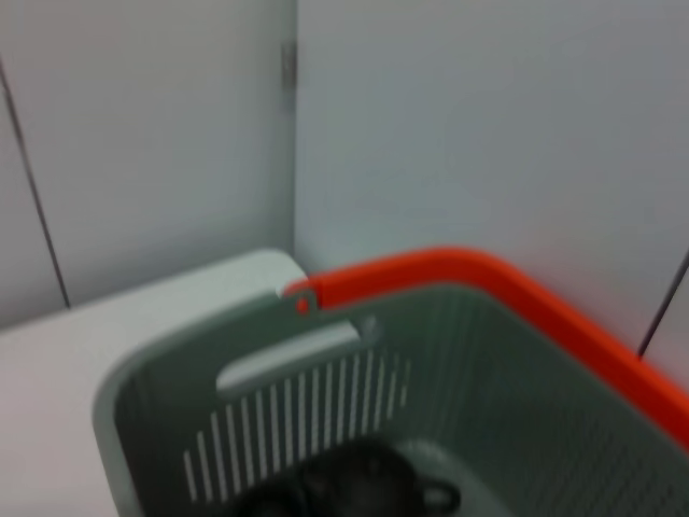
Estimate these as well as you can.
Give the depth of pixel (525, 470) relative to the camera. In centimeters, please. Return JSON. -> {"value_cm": 42.7}
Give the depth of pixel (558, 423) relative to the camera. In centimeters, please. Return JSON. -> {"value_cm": 38.8}
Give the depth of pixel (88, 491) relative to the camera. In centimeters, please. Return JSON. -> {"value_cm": 48.8}
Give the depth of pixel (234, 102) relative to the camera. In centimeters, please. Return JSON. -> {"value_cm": 62.8}
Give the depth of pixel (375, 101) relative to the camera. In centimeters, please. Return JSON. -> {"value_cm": 54.1}
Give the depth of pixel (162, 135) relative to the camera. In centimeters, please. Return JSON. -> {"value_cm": 60.9}
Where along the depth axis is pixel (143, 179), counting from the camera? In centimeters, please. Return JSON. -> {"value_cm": 62.7}
